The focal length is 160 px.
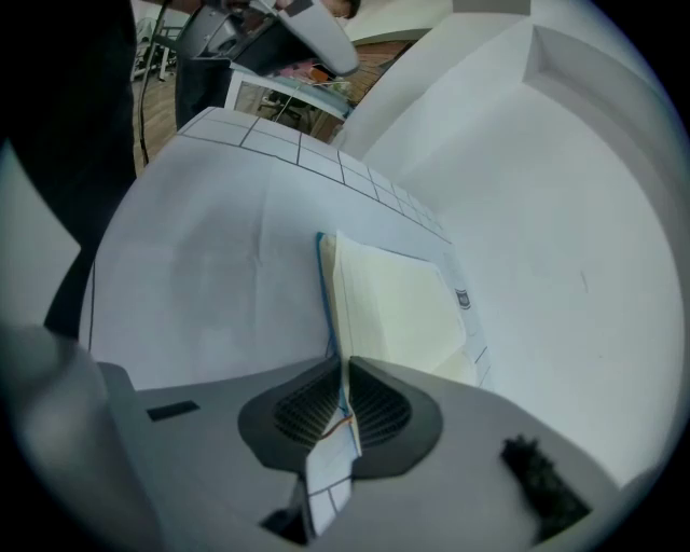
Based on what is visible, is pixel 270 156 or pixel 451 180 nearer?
pixel 270 156

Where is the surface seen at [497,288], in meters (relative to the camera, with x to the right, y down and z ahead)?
(0.374, 0.031, 0.317)

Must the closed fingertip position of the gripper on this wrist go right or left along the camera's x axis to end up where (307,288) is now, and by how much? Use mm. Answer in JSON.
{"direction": "left", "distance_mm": 23}

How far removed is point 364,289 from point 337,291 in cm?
3.1

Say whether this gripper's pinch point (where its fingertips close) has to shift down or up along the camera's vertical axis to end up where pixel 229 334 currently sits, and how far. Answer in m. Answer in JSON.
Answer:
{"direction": "up", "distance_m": 0.018}

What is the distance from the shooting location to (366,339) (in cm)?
14.0

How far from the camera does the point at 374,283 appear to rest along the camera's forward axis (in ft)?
0.547

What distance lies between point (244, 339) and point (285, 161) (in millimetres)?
192

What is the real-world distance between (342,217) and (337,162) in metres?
0.126

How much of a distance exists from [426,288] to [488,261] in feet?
0.898

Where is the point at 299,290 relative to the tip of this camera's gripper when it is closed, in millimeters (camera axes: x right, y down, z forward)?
(-28, -42, 12)

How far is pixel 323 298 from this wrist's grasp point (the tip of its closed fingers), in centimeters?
4.3

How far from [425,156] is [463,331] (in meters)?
0.575

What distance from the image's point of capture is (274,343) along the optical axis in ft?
0.312

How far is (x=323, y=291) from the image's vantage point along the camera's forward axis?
0.131 m

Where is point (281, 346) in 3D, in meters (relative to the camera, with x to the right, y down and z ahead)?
(-0.042, 0.046, 0.097)

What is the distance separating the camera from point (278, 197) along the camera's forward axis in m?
0.140

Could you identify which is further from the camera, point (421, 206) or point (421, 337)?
point (421, 206)

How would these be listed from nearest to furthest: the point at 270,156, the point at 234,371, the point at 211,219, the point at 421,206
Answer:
the point at 234,371, the point at 211,219, the point at 270,156, the point at 421,206

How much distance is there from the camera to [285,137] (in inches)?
7.16

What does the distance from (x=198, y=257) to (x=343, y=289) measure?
0.112 m

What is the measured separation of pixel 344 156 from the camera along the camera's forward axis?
25.1cm

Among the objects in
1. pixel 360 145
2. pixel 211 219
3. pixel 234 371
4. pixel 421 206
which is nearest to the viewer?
pixel 234 371

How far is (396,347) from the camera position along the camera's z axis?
0.149 m

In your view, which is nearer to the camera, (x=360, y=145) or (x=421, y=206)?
(x=421, y=206)

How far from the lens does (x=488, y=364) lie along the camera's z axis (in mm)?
297

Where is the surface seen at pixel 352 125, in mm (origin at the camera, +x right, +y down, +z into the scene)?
(24, -653, 558)
